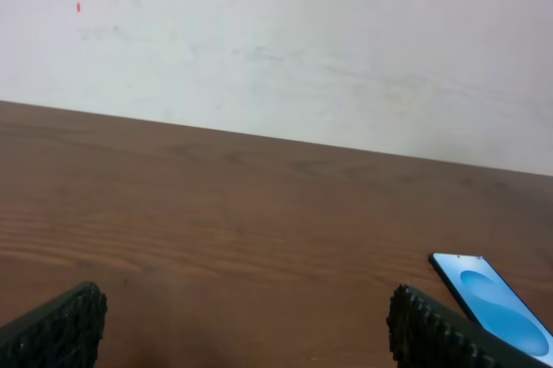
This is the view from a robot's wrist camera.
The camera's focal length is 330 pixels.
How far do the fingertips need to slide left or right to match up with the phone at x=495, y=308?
253 mm to the right
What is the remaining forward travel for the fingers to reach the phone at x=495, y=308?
179 mm
